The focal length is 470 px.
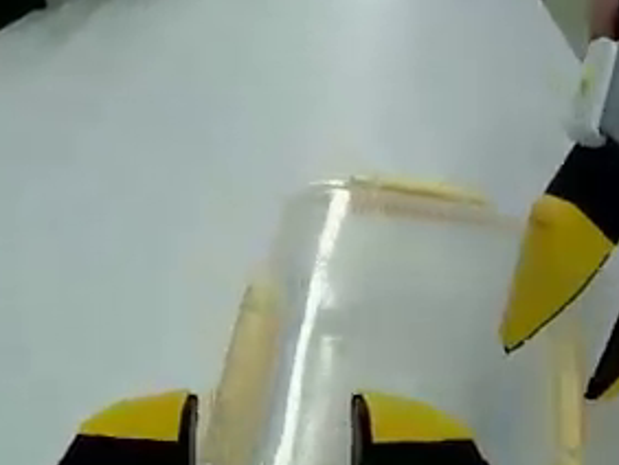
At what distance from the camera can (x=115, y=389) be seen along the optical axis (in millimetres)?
198

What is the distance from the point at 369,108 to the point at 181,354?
218 mm

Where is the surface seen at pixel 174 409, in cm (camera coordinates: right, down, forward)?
(-3.1, 4.3, 10.2)

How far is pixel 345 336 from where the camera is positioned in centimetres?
22.5

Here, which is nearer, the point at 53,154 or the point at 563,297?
the point at 563,297

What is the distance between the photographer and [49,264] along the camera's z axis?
233 mm

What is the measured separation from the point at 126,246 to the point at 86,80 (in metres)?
0.181

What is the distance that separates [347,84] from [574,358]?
0.831 ft

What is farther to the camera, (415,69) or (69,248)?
(415,69)

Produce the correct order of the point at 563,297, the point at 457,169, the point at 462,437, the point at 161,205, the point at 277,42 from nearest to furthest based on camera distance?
the point at 462,437
the point at 563,297
the point at 161,205
the point at 457,169
the point at 277,42

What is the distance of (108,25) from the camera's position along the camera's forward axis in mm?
392

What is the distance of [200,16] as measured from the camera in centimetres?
40.5

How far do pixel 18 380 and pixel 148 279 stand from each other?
89 millimetres

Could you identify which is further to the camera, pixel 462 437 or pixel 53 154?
pixel 53 154

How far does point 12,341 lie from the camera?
0.203 metres

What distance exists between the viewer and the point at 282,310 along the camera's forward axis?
0.761ft

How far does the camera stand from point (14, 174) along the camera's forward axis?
27.0cm

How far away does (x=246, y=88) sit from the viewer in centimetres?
33.7

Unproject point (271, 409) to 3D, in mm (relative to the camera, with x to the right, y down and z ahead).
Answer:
(-16, 81, 201)

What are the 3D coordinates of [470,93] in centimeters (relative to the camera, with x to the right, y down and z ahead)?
(13.5, -11.1, 35.5)

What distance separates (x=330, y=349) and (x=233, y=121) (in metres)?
0.175

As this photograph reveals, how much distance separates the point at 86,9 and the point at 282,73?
0.822 feet

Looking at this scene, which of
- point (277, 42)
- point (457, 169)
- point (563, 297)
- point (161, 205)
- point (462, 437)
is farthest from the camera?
point (277, 42)
